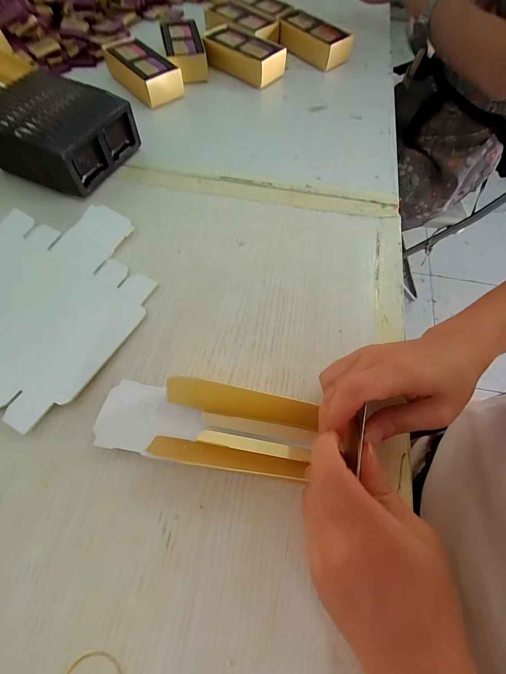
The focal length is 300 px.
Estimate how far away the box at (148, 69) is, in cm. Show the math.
Endpoints: (110, 44), (177, 100)
True size ≈ 12.1 cm
Size in pixels = √((177 − 110)² + (100 − 44)²) = 87 px
Depth = focal length × true size / size in pixels = 300 × 12.1 / 87 = 41.7 cm
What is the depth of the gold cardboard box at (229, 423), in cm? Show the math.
Endpoints: (103, 405), (362, 453)
True size ≈ 18.9 cm
Size in pixels = √((362 − 103)² + (453 − 405)²) = 263 px
Depth = focal length × true size / size in pixels = 300 × 18.9 / 263 = 21.6 cm
